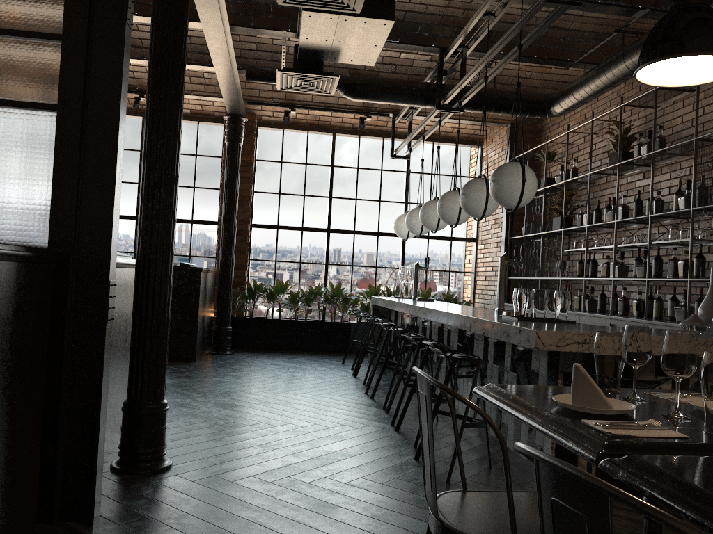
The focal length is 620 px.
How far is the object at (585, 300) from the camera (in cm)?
688.9
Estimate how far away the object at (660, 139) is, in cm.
571.7
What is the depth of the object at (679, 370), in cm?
175.5
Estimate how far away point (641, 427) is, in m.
1.56
